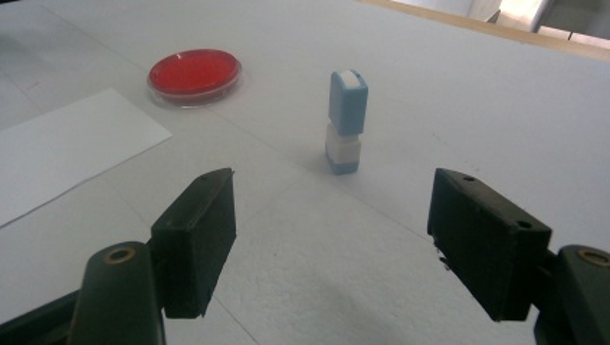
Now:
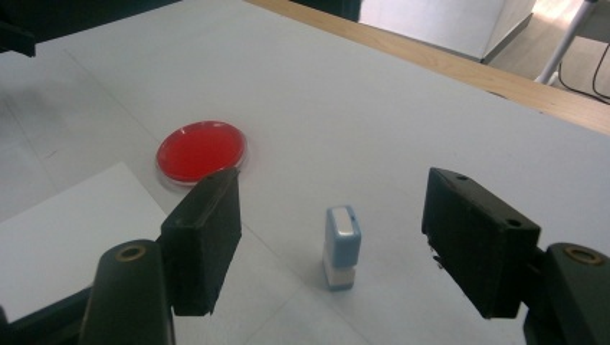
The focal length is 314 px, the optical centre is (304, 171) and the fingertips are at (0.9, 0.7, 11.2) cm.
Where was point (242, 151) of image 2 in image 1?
[236, 72]
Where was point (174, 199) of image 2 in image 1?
[168, 112]
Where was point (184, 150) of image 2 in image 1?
[178, 70]
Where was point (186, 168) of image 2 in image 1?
[180, 86]
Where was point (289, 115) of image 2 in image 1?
[282, 48]
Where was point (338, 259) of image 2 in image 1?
[344, 126]
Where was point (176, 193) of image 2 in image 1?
[169, 109]
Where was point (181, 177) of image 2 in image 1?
[176, 93]
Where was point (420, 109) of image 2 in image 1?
[411, 43]
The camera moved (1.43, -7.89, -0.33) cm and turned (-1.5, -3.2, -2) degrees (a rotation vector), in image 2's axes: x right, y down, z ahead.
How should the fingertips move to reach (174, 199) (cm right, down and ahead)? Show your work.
Match in image 1: (168, 112)
Lens distortion: small
With the camera's turn undone = (168, 112) rotated by (1.5, 3.2, 2) degrees = (190, 101)
Shift in y = 101 - 199 = -98 px
Pixels from centre = 101 - 171 = -70 px
Depth = (focal length × move down - pixels from centre × move ahead) / shift = (314 × (-7.89) - (-70) × (-0.33)) / (-98) = (-2477.46 - 23.1) / (-98) = -2500.56 / (-98) = 25.5 cm
Right of the camera = (x - centre x) × depth / focal length = (174 - 304) × 25.5 / 314 = -10.6 cm
Down from the camera = (y - centre y) × depth / focal length = (199 - 171) × 25.5 / 314 = 2.3 cm
From the fingertips = (right, down, depth) - fingertips = (-10.6, 2.3, 25.5) - (0.9, 0.7, 11.2) = (-11.5, 1.6, 14.3) cm
Is that point where the fingertips would close? no
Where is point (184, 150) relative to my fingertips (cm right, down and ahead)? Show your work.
Match in image 1: (178, 70)
Lens distortion: small
With the camera's turn undone = (178, 70) rotated by (1.5, 3.2, 2) degrees = (201, 59)
Shift in y = 59 - 150 = -91 px
Pixels from centre = 59 - 171 = -112 px
Depth = (focal length × move down - pixels from centre × move ahead) / shift = (314 × (-7.89) - (-112) × (-0.33)) / (-91) = (-2477.46 - 36.96) / (-91) = -2514.42 / (-91) = 27.6 cm
Right of the camera = (x - centre x) × depth / focal length = (184 - 304) × 27.6 / 314 = -10.5 cm
Down from the camera = (y - centre y) × depth / focal length = (150 - 171) × 27.6 / 314 = -1.8 cm
From the fingertips = (right, down, depth) - fingertips = (-10.5, -1.8, 27.6) - (0.9, 0.7, 11.2) = (-11.4, -2.5, 16.4) cm
Is that point where the fingertips would close? no
